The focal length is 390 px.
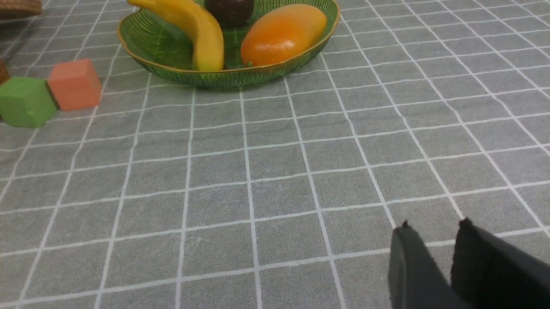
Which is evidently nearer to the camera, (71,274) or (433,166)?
(71,274)

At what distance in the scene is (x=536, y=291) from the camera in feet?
0.253

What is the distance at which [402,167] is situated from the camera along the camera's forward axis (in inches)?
12.25

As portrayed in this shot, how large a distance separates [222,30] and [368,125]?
0.270 m

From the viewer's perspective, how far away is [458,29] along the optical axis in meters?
0.486

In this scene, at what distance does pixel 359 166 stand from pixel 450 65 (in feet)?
0.643

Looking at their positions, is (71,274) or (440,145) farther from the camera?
(440,145)

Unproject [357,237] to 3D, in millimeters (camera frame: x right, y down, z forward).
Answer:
(50, 52, 263)

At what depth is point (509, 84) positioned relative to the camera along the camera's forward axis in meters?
0.389

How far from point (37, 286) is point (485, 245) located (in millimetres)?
263

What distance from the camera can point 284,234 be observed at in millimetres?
268

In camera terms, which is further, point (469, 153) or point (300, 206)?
point (469, 153)

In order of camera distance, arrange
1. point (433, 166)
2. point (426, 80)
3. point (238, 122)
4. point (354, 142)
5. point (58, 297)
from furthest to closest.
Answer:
point (426, 80) → point (238, 122) → point (354, 142) → point (433, 166) → point (58, 297)

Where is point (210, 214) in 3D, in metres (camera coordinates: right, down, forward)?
(-0.053, 0.039, 0.285)

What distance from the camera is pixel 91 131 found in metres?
0.367

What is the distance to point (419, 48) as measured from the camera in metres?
0.455

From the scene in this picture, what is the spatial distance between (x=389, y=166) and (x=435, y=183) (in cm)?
3.6

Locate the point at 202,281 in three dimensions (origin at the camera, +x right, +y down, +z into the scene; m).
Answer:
(-0.050, 0.075, 0.244)

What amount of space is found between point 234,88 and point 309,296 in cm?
24.7

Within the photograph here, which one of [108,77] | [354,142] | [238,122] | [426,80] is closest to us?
[354,142]

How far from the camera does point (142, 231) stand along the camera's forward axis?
276 mm

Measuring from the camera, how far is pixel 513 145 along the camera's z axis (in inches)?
12.74

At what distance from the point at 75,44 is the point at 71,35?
0.035 m
